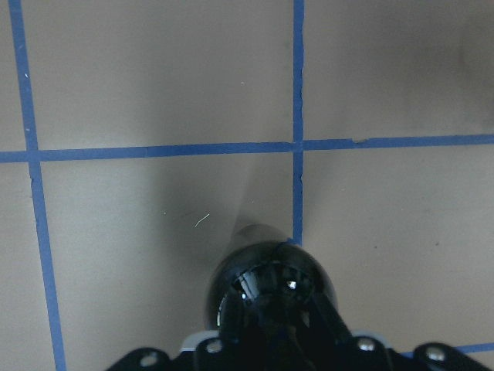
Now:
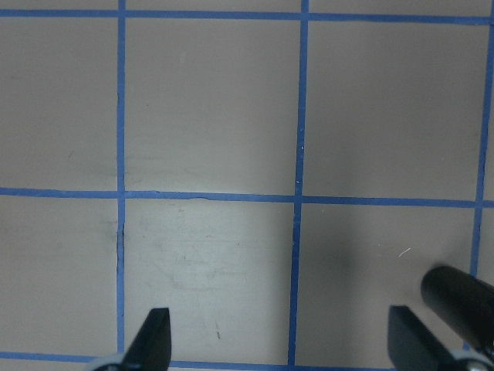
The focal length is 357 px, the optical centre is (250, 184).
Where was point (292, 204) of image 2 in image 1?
[25, 164]
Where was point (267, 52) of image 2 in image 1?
out of view
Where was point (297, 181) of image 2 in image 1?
[27, 128]
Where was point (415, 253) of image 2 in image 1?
[217, 221]
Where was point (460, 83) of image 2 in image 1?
out of view
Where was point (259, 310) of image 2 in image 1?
[2, 320]
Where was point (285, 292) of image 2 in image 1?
[37, 292]
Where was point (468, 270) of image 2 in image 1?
[290, 235]
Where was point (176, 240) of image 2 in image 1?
out of view
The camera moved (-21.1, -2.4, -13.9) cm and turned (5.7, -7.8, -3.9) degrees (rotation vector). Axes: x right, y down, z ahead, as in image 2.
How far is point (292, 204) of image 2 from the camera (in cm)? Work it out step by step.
Same point in image 1: (25, 164)
Lens distortion: small
Without the rotation = (25, 164) rotated by (-5.7, 7.8, 3.9) degrees = (89, 187)
Parallax in x = 89 - 292 = -203 px
Pixels from centre = 89 - 250 = -161 px
Depth = (focal length * move right - pixels from centre * move ahead) / parallax = (357 * (-21.1) - (-161) * (-13.9)) / (-203) = (-7532.7 - 2237.9) / (-203) = -9770.6 / (-203) = 48.1 cm
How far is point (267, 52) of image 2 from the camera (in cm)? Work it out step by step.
Same point in image 1: out of view, so can't triangulate
Depth by eye: about 46.6 cm
